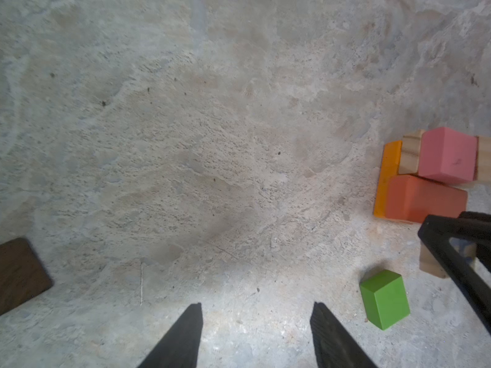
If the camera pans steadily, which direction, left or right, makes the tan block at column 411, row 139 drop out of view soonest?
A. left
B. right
A
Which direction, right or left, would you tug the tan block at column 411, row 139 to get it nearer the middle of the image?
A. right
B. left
B
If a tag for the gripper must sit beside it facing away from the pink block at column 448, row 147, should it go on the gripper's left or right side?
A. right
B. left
B
